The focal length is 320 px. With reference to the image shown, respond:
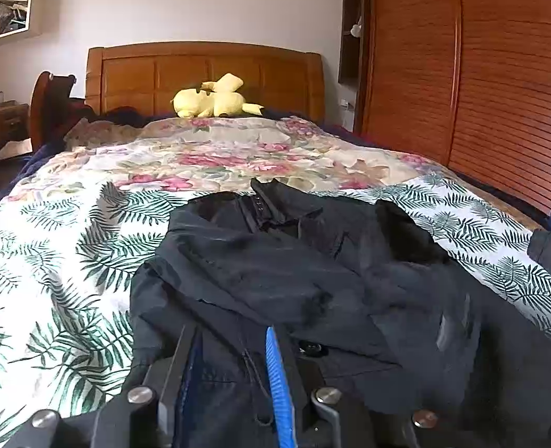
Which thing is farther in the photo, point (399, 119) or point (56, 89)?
point (399, 119)

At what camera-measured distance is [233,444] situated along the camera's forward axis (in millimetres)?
160

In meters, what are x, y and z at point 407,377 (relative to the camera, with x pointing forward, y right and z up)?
(0.231, 0.115, -0.124)

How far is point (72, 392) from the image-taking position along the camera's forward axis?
0.573ft

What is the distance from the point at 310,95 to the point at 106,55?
1.295 m

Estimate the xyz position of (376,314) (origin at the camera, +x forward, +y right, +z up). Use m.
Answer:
(0.329, 0.113, -0.096)

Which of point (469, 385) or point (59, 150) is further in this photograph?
point (59, 150)

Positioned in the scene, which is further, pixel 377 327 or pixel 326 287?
pixel 326 287

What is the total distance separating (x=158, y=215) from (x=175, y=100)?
1.271 m

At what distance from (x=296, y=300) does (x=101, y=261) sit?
25.6cm

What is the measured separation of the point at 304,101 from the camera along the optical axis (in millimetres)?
1958

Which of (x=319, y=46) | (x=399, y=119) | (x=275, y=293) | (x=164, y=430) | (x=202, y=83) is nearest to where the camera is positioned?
(x=164, y=430)

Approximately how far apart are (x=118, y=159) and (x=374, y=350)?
973 millimetres

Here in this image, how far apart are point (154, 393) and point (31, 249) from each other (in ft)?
1.502

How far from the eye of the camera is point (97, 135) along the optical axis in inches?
49.02

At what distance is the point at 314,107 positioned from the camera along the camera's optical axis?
199.3cm

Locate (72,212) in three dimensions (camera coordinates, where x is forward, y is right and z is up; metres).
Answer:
(0.526, -0.387, 0.030)

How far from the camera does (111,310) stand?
0.939 ft

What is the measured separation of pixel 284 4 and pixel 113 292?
6.970 ft

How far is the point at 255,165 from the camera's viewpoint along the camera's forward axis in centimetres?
99.3

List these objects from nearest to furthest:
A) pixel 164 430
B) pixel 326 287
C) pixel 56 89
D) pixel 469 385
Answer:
1. pixel 164 430
2. pixel 469 385
3. pixel 326 287
4. pixel 56 89

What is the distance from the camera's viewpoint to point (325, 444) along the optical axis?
65 mm

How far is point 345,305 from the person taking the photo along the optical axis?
13.51 inches
